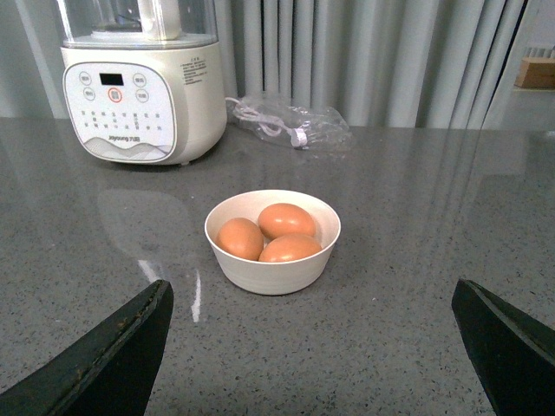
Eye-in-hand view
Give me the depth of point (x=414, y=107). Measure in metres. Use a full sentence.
The image puts point (x=414, y=107) at a depth of 0.698 m.
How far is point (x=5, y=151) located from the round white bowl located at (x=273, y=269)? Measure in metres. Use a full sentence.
The actual distance between point (x=5, y=151) and the round white bowl located at (x=273, y=269) is close to 0.581 m.
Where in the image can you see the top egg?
(x=287, y=219)
